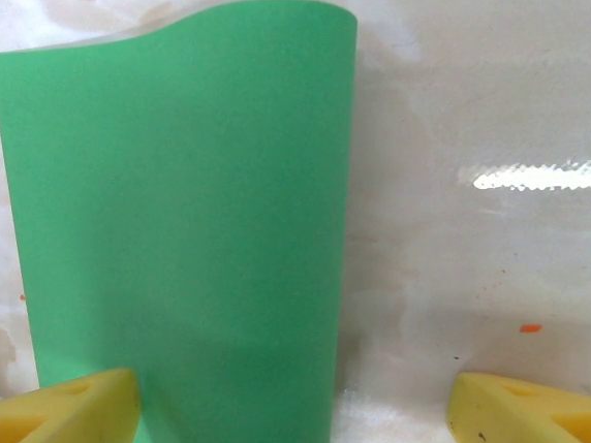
the point at (577, 310) z distance from camera (centimeters) = 8.2
nearer of the point at (361, 442) and the point at (229, 323) = point at (229, 323)
lens-to-point at (562, 182) distance (centimeters) = 7.8
the point at (530, 398) depth value (centimeters) = 7.3
